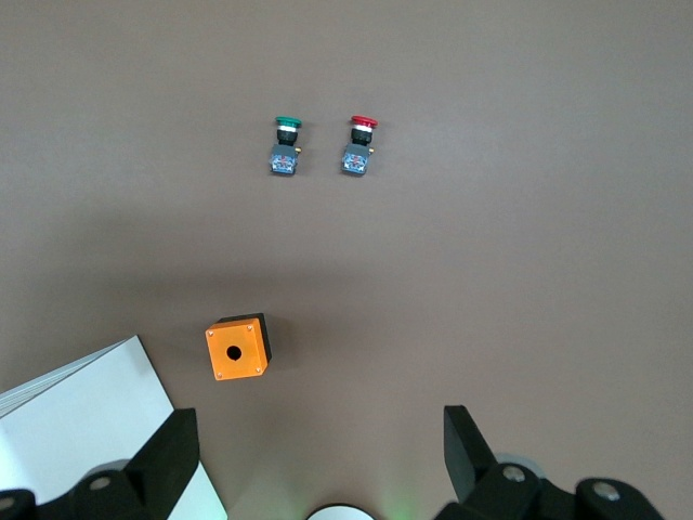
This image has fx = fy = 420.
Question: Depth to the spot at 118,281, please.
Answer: 66.5 cm

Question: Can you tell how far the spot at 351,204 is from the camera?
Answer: 63.0 cm

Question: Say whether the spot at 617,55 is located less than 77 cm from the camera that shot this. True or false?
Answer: True

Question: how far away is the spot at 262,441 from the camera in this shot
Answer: 69.8 cm

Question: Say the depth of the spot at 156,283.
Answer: 66.3 cm

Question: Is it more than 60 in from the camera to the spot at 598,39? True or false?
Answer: False

